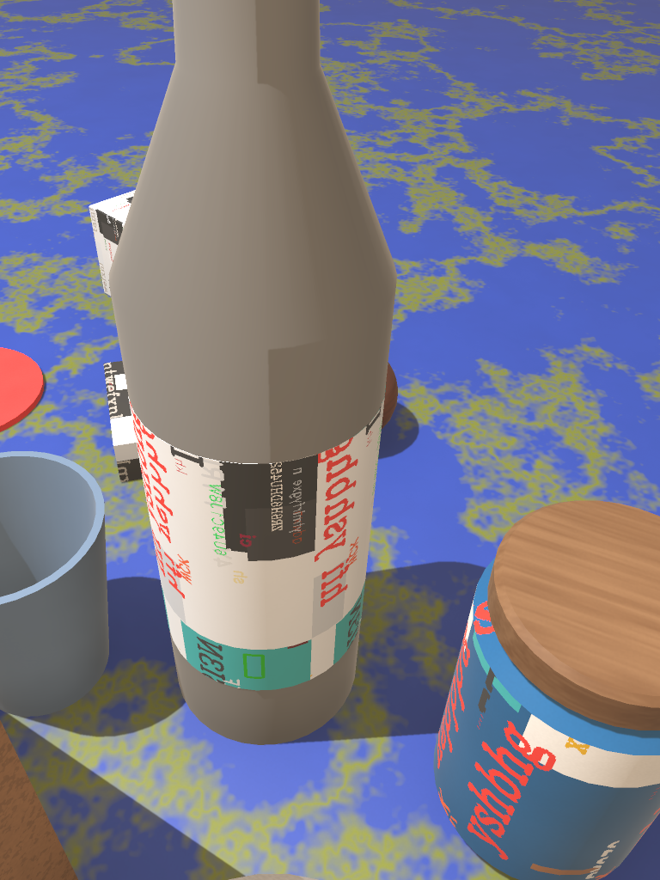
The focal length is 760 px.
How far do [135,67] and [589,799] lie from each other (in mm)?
998

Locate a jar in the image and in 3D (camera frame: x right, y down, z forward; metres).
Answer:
(559,696), at (0.059, 0.066, 0.196)

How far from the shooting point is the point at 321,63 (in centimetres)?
100.8

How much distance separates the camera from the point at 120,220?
48.8cm

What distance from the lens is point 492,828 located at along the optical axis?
24.7 centimetres

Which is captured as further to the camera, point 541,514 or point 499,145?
point 499,145

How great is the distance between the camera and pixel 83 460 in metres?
0.414

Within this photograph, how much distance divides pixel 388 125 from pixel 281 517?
2.391 feet

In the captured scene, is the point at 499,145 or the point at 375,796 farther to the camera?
the point at 499,145

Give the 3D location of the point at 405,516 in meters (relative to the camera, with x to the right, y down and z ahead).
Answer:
(0.039, 0.039, 0.391)

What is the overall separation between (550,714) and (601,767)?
0.066 feet

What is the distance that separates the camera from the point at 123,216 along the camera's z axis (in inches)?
19.35

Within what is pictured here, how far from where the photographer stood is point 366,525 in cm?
24.7

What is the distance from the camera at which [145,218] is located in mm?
175

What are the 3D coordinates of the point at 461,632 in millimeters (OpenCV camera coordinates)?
(59, 86, 339)

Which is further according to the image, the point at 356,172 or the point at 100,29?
the point at 100,29

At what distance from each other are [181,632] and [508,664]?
0.383 ft

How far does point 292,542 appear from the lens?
22.0 cm
